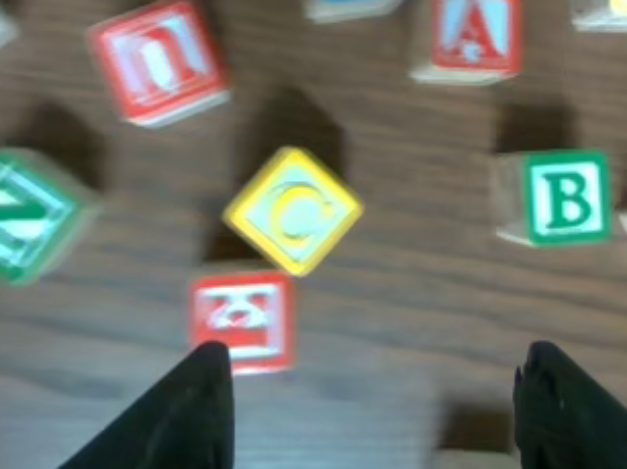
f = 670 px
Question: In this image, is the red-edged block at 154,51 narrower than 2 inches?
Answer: yes

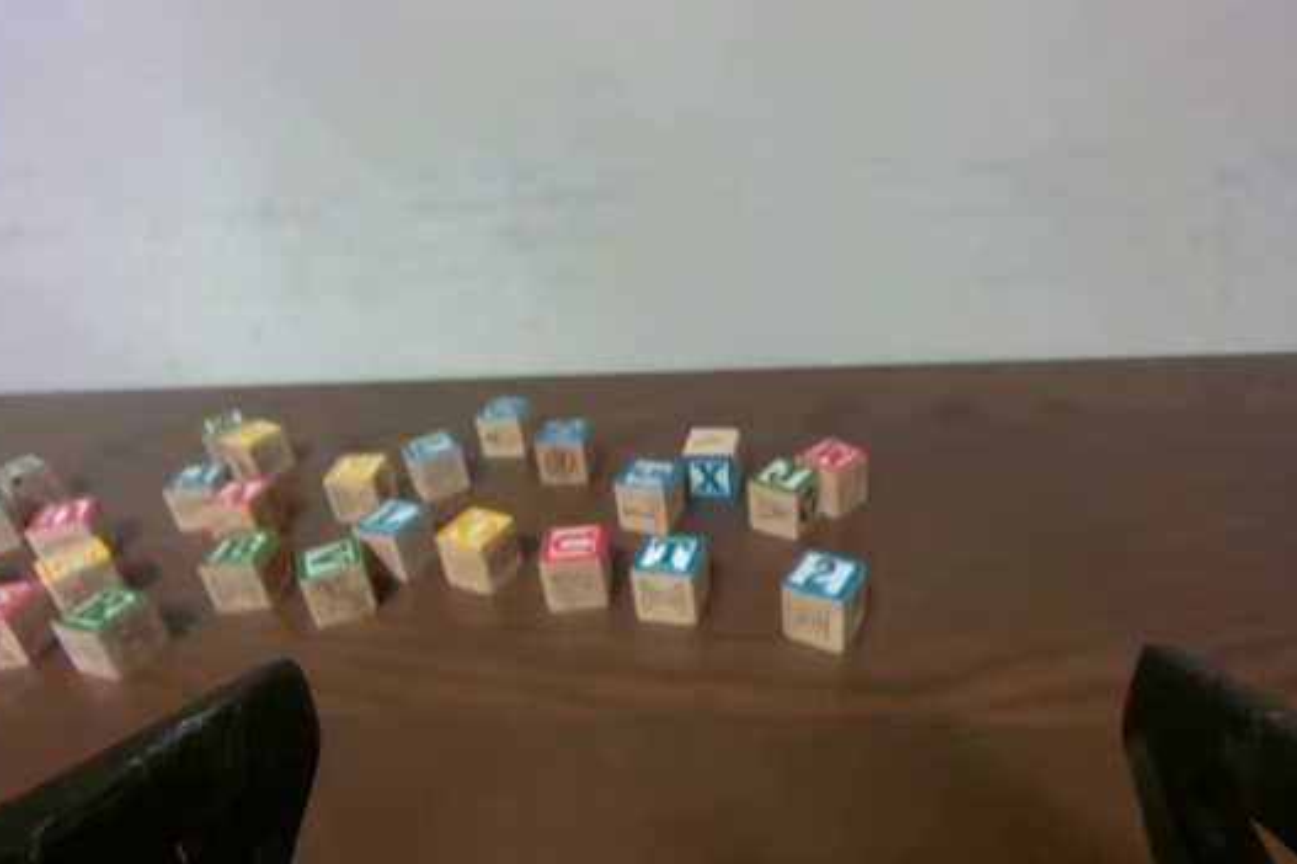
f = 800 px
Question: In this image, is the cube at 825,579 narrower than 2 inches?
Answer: yes

